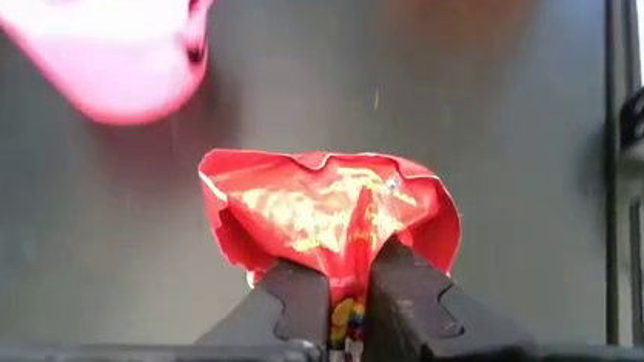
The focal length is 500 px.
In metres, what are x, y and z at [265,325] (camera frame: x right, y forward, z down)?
(-0.007, 0.062, 0.018)

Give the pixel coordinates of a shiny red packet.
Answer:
(330, 217)

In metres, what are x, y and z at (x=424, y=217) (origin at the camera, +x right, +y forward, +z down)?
(0.019, 0.097, 0.007)

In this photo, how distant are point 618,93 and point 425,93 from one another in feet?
0.44

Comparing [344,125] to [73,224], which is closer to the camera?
[73,224]

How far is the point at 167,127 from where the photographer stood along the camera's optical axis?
33.9 cm

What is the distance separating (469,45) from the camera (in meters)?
0.39

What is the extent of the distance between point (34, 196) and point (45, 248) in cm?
4.0

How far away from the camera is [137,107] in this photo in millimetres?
329

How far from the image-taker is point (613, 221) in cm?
32.6

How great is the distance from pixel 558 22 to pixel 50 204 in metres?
0.40

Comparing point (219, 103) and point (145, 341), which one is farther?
point (219, 103)

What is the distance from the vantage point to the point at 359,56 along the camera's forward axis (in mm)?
378

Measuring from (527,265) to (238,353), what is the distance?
0.31 metres

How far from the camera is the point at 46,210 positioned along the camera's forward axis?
306 mm

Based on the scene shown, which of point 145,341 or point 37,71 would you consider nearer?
point 145,341

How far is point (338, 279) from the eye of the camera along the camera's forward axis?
0.266 ft

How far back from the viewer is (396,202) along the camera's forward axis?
96 millimetres
